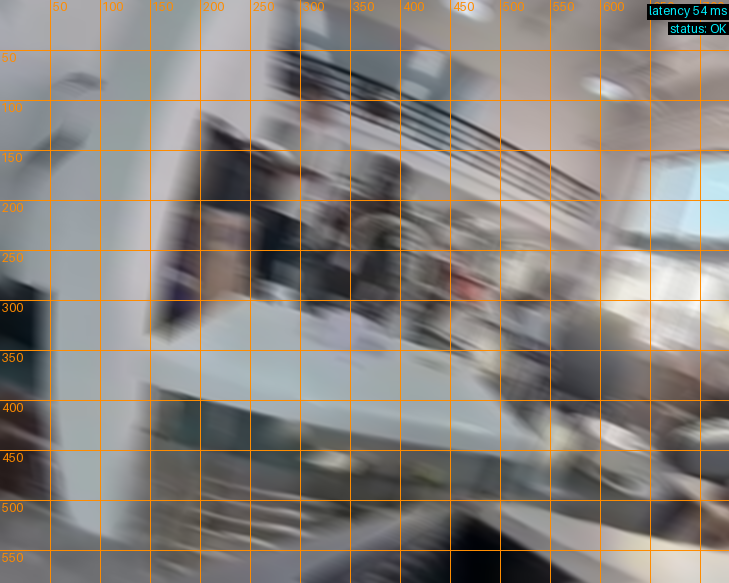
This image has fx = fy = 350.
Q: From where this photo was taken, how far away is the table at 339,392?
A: 2.1 ft
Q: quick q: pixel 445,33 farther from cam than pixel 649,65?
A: Yes
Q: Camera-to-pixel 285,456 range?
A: 3.7 ft
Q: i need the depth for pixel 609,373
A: 4.2 ft
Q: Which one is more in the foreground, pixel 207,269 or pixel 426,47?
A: Pixel 207,269
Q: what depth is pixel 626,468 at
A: 4.3 ft
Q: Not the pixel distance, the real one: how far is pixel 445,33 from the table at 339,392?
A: 23.3 ft
